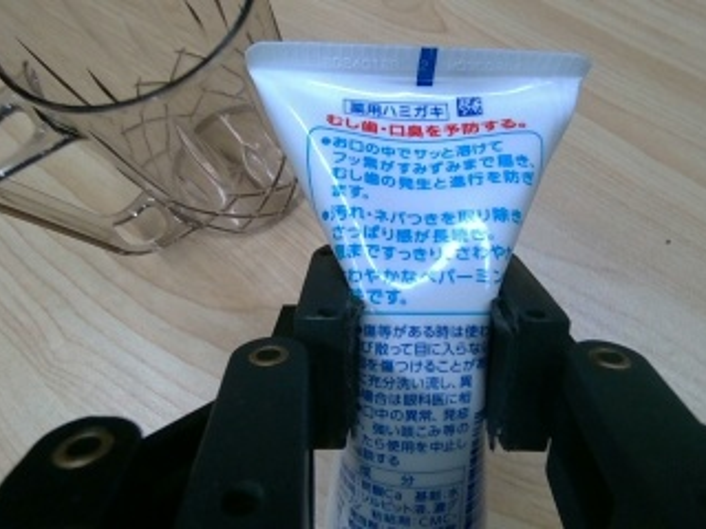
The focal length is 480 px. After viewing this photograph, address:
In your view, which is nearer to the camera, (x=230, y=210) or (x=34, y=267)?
(x=230, y=210)

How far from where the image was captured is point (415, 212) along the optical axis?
0.274ft

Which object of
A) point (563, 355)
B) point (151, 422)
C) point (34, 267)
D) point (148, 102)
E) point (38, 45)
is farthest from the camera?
point (34, 267)

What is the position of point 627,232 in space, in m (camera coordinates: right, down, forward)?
(0.115, -0.013, 0.196)

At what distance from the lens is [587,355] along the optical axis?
0.071m

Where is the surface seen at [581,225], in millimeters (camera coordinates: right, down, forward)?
(97, -16, 199)

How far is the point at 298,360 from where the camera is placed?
0.072 m

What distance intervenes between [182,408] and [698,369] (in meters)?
0.204

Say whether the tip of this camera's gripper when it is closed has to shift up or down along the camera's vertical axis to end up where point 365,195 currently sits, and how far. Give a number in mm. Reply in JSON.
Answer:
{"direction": "up", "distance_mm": 19}

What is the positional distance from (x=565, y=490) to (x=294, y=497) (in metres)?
0.044

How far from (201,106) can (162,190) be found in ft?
0.162

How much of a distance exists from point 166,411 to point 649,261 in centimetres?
20.7

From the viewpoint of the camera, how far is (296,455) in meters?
0.054

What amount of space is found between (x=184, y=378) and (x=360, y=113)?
0.154m

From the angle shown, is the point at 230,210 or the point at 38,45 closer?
the point at 38,45

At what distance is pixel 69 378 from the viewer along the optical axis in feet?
0.680

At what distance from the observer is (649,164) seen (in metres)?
0.203

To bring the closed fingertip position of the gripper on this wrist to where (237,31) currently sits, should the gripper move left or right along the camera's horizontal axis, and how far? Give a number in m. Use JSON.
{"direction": "left", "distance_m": 0.043}

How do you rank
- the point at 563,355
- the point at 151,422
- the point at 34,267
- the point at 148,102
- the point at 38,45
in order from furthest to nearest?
the point at 34,267 → the point at 151,422 → the point at 38,45 → the point at 148,102 → the point at 563,355

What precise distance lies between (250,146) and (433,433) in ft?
0.393

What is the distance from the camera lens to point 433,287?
0.272 feet

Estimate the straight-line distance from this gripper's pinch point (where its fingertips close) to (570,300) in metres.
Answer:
0.109

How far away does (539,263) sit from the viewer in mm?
197

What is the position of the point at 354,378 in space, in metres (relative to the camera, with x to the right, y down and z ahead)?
(0.000, 0.020, 0.084)

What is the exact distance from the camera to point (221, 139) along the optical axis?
155 mm

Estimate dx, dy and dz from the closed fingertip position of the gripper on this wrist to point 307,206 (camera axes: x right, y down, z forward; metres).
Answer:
(-0.033, -0.033, 0.106)

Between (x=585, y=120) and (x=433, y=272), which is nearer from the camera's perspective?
(x=433, y=272)
